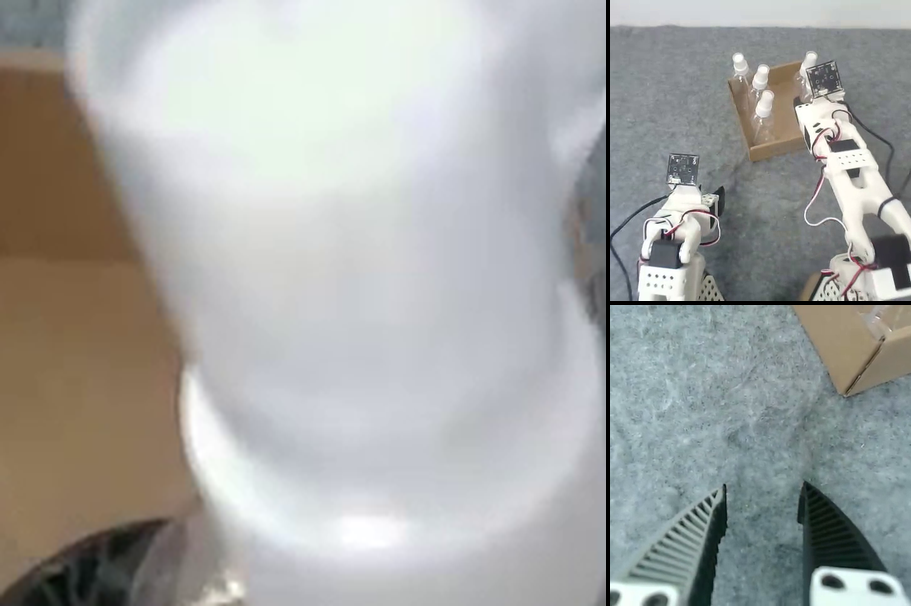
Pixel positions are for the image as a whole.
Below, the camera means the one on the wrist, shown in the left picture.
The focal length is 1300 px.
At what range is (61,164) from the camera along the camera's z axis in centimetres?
23.0

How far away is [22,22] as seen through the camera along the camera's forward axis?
0.28 meters

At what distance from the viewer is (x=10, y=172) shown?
9.10 inches

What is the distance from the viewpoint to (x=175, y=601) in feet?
0.34
